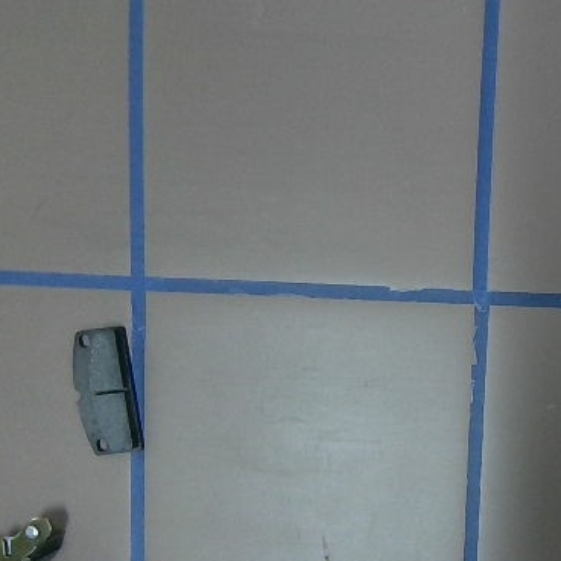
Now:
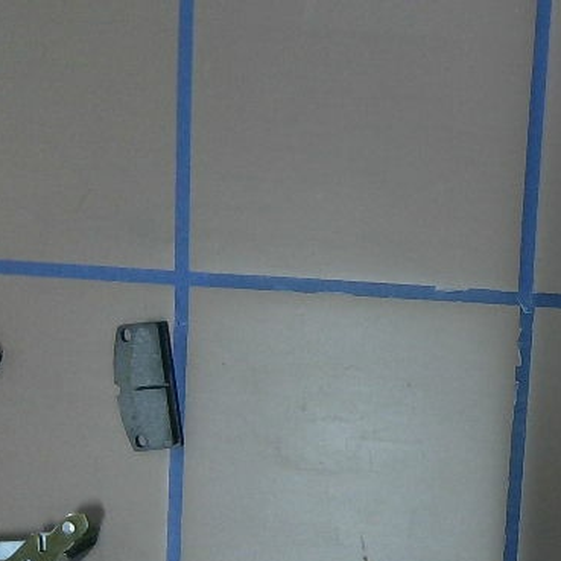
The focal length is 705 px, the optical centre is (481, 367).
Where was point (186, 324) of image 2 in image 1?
[143, 329]
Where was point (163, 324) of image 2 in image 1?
[120, 329]
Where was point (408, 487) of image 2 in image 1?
[367, 486]
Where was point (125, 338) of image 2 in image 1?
[83, 344]
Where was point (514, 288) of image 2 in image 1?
[468, 287]
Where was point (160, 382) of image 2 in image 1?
[118, 386]
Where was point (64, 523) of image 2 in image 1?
[28, 528]
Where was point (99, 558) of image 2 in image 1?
out of view
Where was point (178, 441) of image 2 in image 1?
[139, 445]
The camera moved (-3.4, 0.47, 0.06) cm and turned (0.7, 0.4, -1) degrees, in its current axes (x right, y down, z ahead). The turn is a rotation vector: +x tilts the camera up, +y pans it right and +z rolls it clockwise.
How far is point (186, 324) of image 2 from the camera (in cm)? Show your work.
Match in image 1: (143, 329)
Lens distortion: small
Corrected for the turn = (143, 329) rotated by (-0.7, -0.4, 1) degrees = (138, 332)
Shift in x = 138 - 186 = -48 px
Pixels from centre = 138 - 481 = -343 px
Depth = (focal length * move right - pixels from centre * move ahead) / shift = (705 * (-3.4) - (-343) * 0.06) / (-48) = (-2397 - (-20.58)) / (-48) = -2376.42 / (-48) = 49.5 cm
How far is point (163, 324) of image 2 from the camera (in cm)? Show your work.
Match in image 1: (120, 329)
Lens distortion: small
Corrected for the turn = (120, 329) rotated by (-0.7, -0.4, 1) degrees = (115, 331)
Shift in x = 115 - 163 = -48 px
Pixels from centre = 115 - 481 = -366 px
Depth = (focal length * move right - pixels from centre * move ahead) / shift = (705 * (-3.4) - (-366) * 0.06) / (-48) = (-2397 - (-21.96)) / (-48) = -2375.04 / (-48) = 49.5 cm
